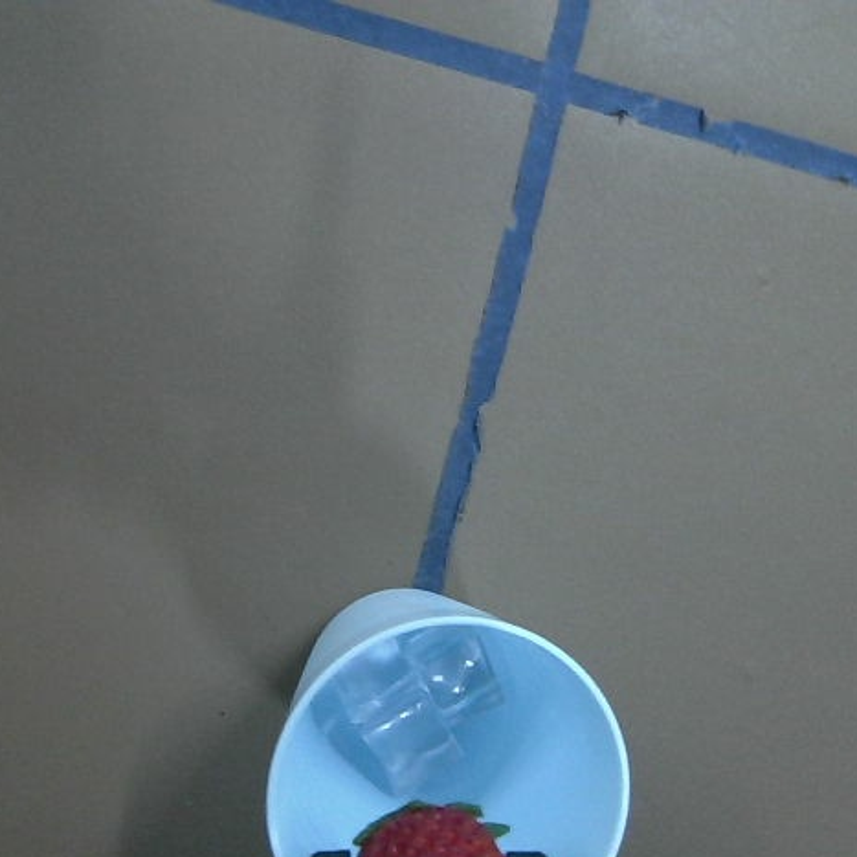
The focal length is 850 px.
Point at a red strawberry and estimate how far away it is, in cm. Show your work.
Location: (424, 843)
Edge pixels: (355, 841), (494, 841)
Span in pixels = 494 - 355 = 139 px
Actual span ~ 2.6 cm
Distance = focal length * actual span / span in pixels = 850 * 2.6 / 139 = 15.9 cm
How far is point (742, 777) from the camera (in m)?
0.27
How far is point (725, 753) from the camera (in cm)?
27.3
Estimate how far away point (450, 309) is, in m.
0.26
